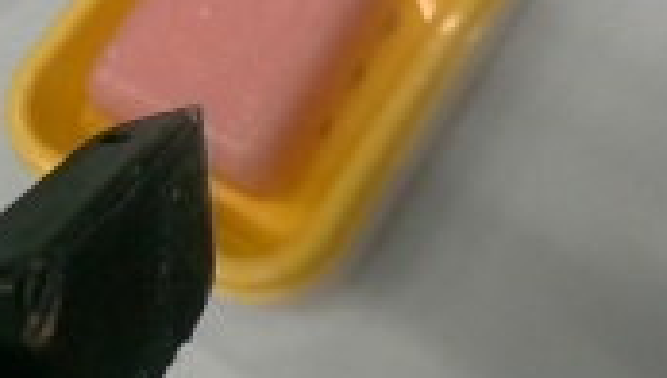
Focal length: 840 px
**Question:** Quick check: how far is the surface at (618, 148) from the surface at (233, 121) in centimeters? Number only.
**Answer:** 10.1

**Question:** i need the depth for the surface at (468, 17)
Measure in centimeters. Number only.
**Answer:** 19.8

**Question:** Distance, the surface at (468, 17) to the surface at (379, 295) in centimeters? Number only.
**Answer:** 7.5

